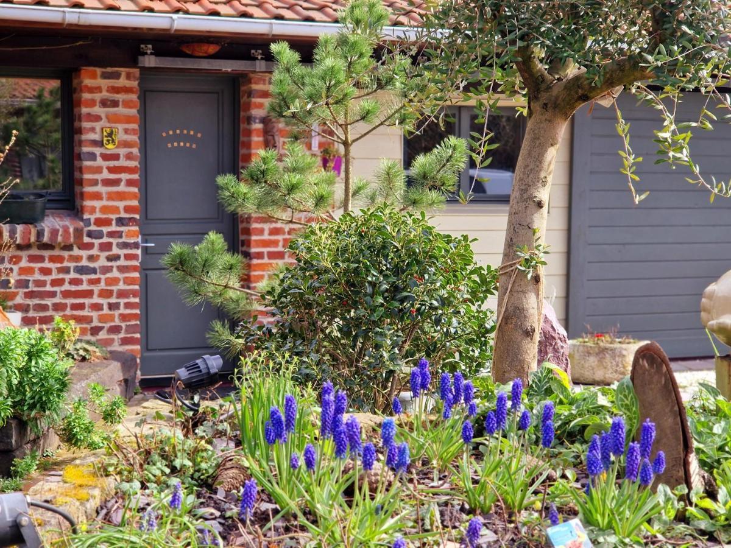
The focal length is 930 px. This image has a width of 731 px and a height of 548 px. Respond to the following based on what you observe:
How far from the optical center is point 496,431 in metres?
3.11

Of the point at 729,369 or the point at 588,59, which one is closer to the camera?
the point at 588,59

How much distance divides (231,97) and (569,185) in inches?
121

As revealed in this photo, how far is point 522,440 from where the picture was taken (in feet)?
9.42

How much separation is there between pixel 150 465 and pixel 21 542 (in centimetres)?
64

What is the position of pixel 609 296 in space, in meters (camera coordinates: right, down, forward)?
(2.19, 0.21, 8.32)

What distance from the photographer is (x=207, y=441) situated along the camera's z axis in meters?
3.11

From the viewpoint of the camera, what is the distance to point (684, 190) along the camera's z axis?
27.9 feet

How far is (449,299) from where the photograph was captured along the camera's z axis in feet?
13.3

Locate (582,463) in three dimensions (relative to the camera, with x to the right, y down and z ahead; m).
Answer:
(0.72, 0.63, 3.09)

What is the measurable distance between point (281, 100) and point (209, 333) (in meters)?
1.38

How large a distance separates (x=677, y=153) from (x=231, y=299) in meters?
2.80

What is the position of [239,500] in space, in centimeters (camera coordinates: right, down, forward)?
(-37, 67, 273)

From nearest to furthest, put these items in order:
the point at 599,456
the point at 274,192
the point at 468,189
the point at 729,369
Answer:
the point at 599,456 < the point at 729,369 < the point at 274,192 < the point at 468,189

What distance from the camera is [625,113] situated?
8.18m

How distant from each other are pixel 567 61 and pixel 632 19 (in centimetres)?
45

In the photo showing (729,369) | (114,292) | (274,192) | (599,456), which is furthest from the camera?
(114,292)

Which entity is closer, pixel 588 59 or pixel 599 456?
pixel 599 456

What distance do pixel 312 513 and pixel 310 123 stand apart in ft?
9.91

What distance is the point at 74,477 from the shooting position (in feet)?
9.12

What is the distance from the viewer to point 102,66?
6270 mm

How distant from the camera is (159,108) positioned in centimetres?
680

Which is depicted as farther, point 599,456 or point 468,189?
point 468,189
